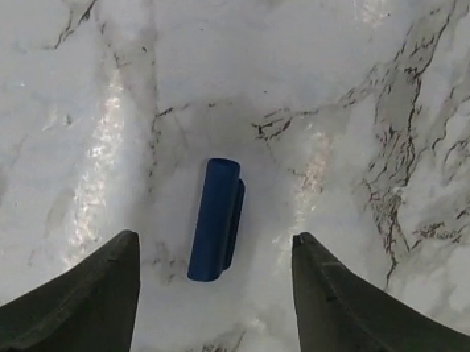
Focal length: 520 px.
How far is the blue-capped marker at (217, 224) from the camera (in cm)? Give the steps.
True span ~ 4.2 cm
Opposite edges: (207, 281), (229, 160)
Apparent span = sqrt((229 - 207)**2 + (281 - 160)**2) = 123 px
Depth = focal length * true span / apparent span = 520 * 4.2 / 123 = 17.8 cm
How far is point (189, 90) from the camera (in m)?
0.167
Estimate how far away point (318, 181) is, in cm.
17.8
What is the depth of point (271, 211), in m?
0.181
